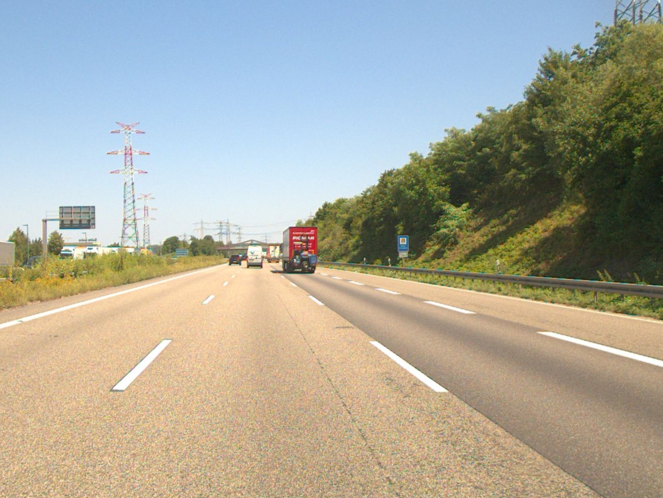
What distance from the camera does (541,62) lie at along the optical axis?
58.9 m

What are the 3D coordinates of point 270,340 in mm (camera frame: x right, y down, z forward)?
(-1104, 1563, 15716)

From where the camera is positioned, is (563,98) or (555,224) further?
(555,224)

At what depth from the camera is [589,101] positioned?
47341 mm

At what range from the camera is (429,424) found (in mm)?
8143

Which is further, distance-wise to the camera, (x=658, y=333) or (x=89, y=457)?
(x=658, y=333)

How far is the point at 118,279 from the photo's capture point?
139 feet

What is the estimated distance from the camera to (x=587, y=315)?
22.8m

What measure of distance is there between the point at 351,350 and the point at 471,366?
243 centimetres

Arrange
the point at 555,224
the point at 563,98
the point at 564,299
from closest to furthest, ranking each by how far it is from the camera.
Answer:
the point at 564,299
the point at 563,98
the point at 555,224

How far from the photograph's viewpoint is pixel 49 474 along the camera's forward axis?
19.7 ft

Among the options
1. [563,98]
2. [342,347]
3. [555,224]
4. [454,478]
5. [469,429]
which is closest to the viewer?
[454,478]

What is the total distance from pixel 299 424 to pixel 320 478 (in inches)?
79.1

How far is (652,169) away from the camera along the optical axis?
3476cm

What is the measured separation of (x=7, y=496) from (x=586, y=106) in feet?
135

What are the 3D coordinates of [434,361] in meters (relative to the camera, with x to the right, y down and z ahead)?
(1.49, 1.56, 12.89)

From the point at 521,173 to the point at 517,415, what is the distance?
58.1 metres

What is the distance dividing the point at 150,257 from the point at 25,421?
2319 inches

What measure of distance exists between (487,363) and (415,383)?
248cm

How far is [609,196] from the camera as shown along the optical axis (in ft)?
127

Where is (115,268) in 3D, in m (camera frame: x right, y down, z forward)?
(-11.96, 1.02, 48.01)

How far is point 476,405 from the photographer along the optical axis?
9.26 m

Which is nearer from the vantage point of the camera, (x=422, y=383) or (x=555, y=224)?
(x=422, y=383)
